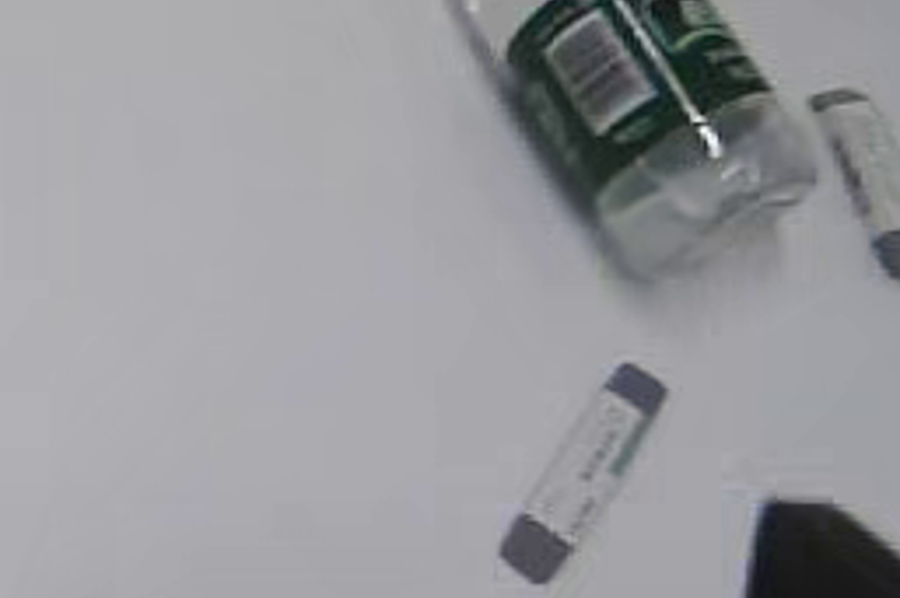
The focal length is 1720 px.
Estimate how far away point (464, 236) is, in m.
0.503
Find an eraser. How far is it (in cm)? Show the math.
Pixel: (583, 477)
Edge pixels: (517, 571), (653, 375)
Size in the image = √((653 − 517)² + (571 − 375)²) = 239 px
Real size ≈ 6.7 cm
Distance = focal length × real size ÷ size in the image = 1720 × 6.7 ÷ 239 = 48.2 cm
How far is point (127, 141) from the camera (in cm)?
50.2
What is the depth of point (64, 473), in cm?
45.2
